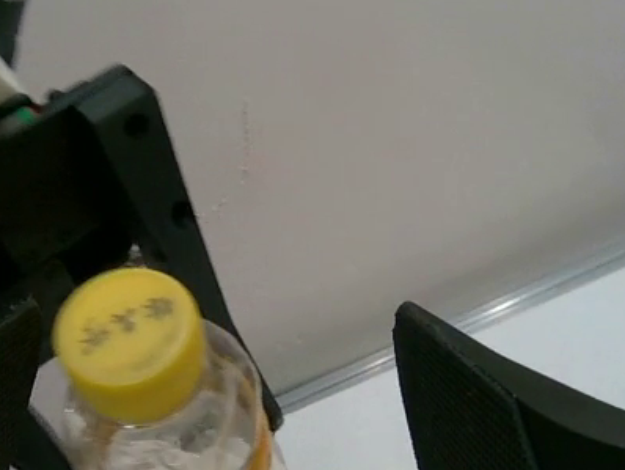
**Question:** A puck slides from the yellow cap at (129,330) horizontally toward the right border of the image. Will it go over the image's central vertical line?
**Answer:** yes

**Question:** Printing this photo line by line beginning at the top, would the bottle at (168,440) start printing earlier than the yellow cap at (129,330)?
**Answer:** no

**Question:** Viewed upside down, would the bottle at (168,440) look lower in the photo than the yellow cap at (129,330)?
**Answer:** no

